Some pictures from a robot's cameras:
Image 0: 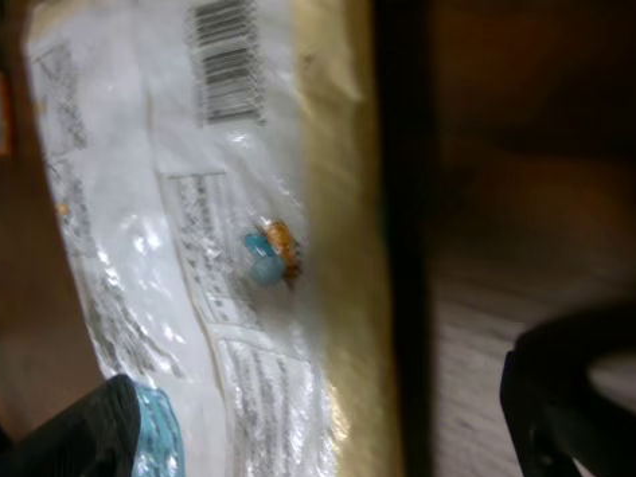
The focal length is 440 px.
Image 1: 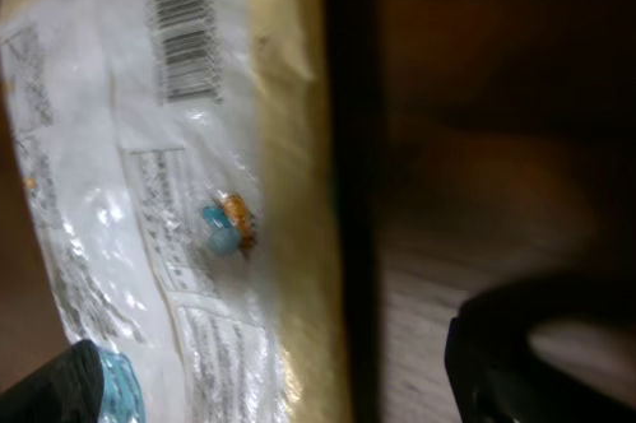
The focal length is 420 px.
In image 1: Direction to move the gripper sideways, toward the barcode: left.
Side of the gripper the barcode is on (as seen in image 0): left
